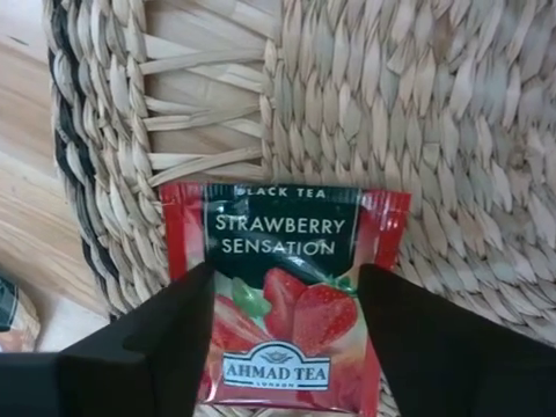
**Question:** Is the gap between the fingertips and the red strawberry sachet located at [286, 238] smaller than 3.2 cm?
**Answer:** Yes.

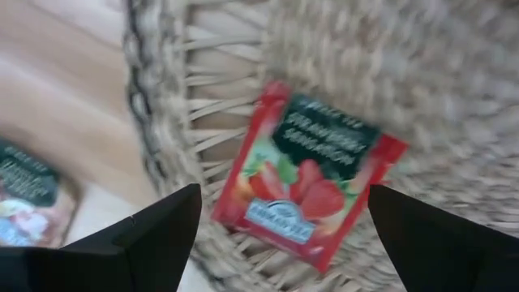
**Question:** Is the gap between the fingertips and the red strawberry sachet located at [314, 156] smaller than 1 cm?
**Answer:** No.

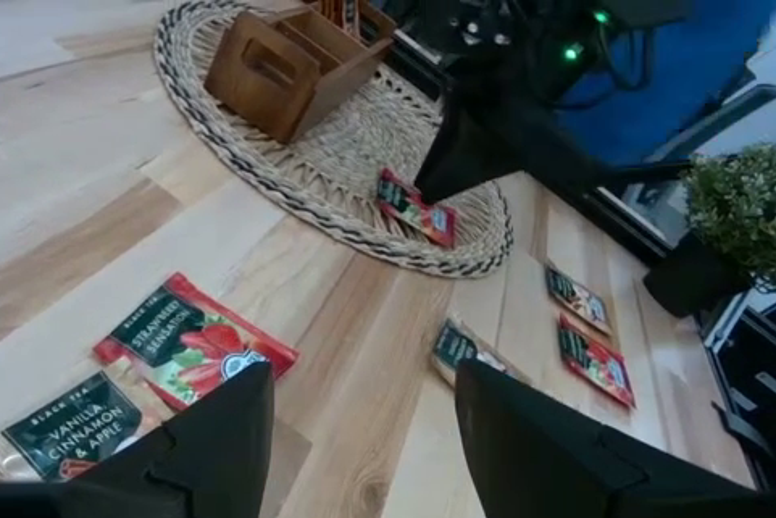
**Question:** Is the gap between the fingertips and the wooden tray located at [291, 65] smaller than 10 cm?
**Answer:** No.

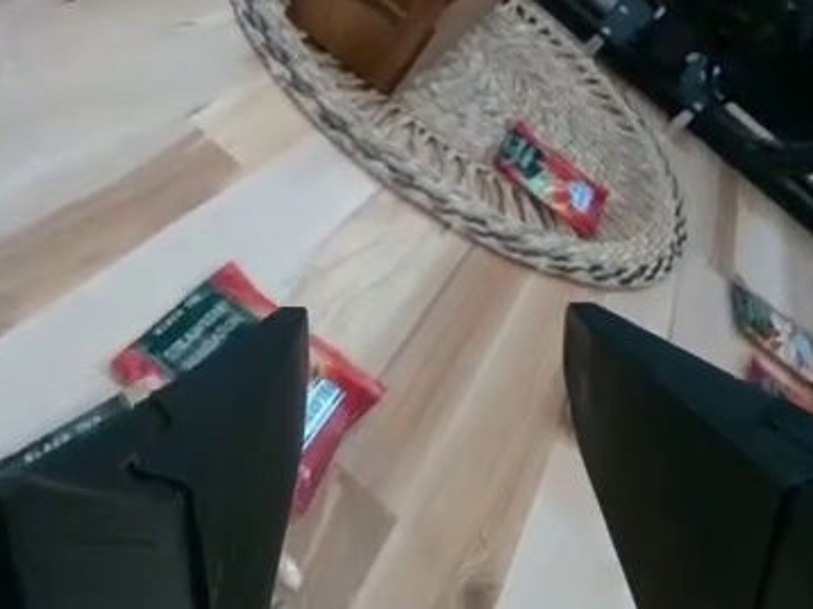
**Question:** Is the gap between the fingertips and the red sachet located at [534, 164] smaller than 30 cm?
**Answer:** No.

